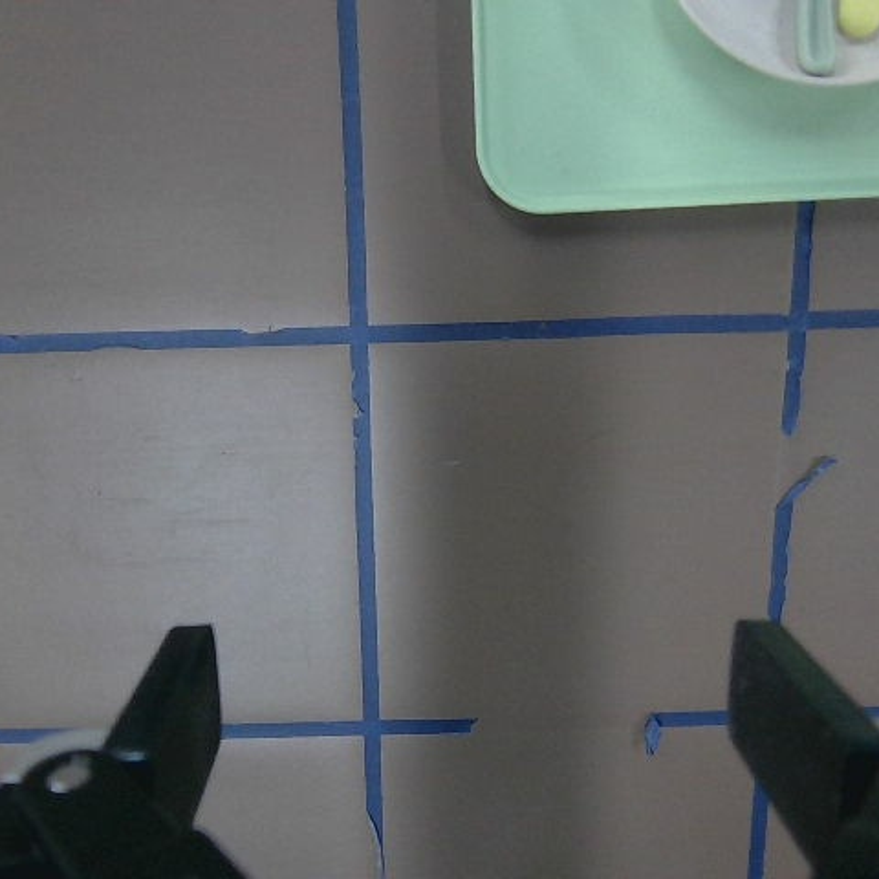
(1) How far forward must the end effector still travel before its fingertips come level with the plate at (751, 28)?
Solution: 321mm
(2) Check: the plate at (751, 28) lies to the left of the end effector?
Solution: nope
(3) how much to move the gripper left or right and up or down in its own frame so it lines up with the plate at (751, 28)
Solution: right 154mm and up 184mm
